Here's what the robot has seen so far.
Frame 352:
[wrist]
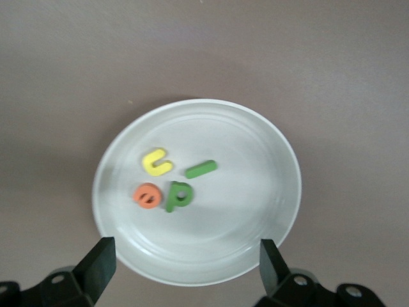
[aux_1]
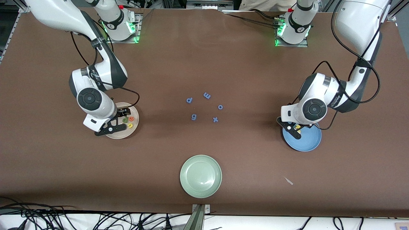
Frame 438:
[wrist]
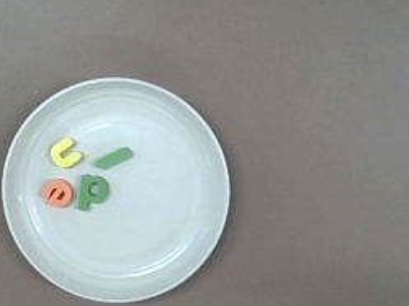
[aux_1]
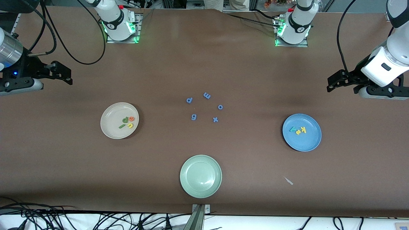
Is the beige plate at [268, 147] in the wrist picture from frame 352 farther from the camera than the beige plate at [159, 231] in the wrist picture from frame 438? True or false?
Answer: false
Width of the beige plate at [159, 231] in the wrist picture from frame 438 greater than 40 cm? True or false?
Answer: false
